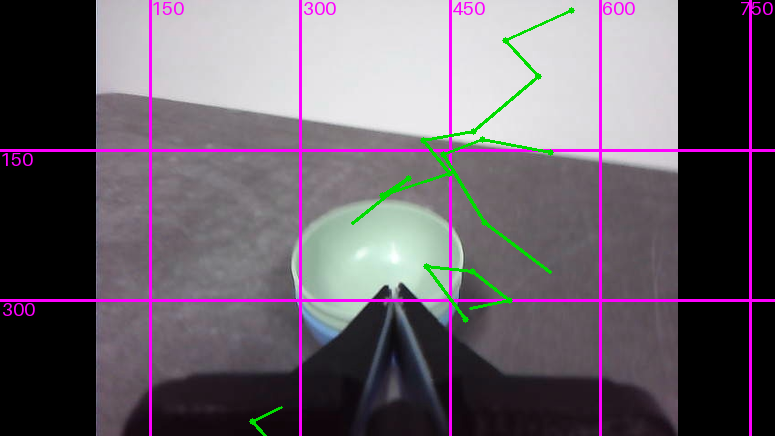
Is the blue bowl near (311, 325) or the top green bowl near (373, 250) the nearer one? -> the blue bowl
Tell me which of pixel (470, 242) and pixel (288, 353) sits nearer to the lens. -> pixel (288, 353)
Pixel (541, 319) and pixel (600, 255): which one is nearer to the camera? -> pixel (541, 319)
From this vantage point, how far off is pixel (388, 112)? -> ~78.5 centimeters
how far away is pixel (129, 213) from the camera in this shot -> ~51.3 centimeters
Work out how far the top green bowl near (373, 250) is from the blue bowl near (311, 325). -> ~10.7 centimeters
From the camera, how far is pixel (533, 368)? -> ~34.1 centimeters
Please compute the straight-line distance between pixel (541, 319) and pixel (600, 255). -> ~14.6 centimeters
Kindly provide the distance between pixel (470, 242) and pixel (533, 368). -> ~17.9 centimeters
